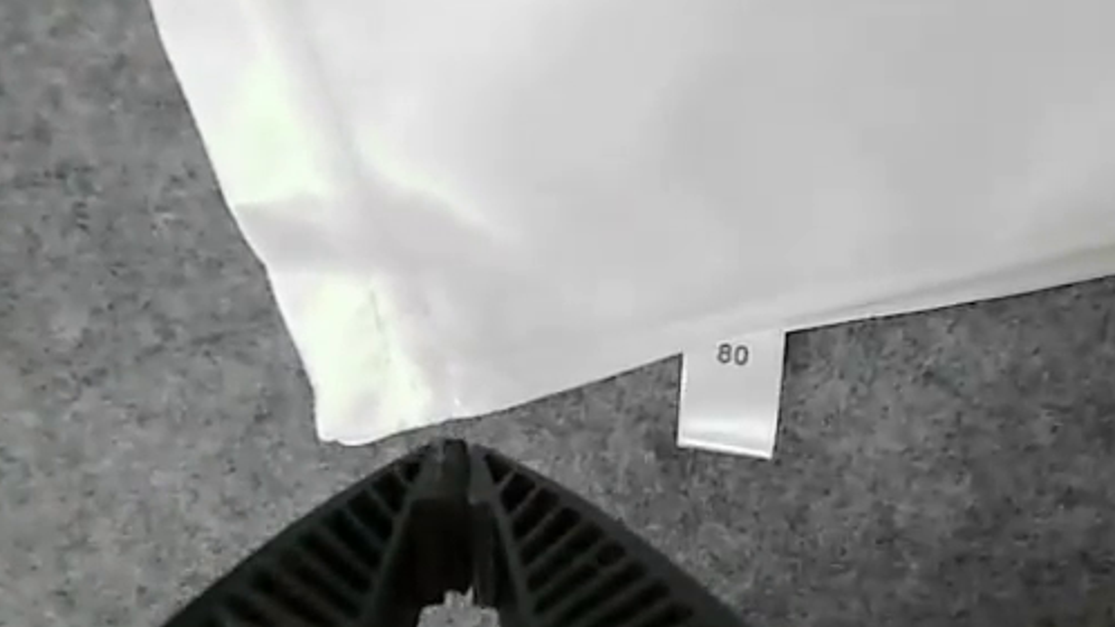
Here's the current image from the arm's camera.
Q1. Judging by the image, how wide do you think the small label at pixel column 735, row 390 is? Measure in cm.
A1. 1.5

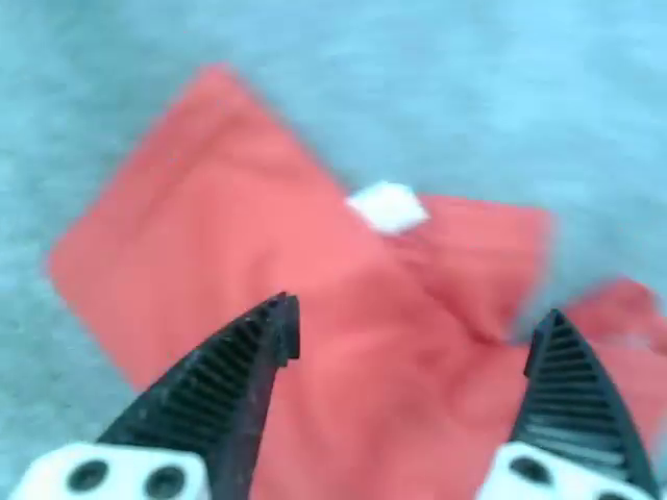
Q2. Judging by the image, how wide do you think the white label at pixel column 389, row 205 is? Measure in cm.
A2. 2.1

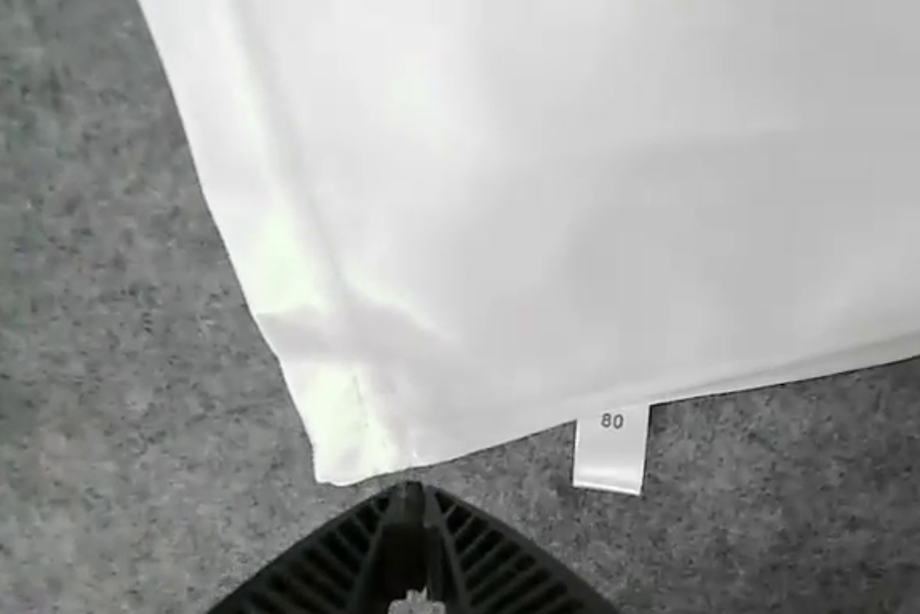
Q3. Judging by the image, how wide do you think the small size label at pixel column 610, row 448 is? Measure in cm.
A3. 1.5

